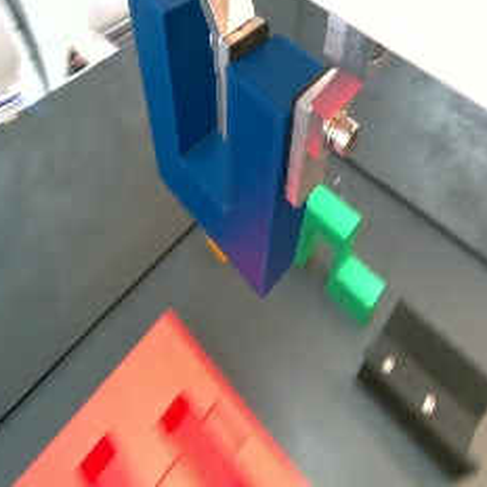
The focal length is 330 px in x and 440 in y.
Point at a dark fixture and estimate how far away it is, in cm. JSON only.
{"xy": [431, 387], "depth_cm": 37.8}
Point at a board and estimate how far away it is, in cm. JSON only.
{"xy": [168, 422], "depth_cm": 34.0}
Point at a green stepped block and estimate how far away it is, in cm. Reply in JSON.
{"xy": [343, 248], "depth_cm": 37.8}
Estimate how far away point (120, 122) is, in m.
0.44
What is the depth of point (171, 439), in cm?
34.8
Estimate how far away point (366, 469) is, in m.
0.34
